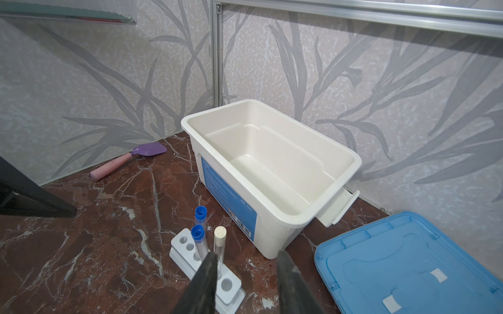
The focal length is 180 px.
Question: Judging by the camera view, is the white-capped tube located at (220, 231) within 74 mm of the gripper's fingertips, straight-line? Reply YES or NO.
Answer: NO

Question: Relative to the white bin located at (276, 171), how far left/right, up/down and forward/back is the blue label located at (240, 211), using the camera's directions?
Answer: 102 mm to the left, 60 mm down, 170 mm back

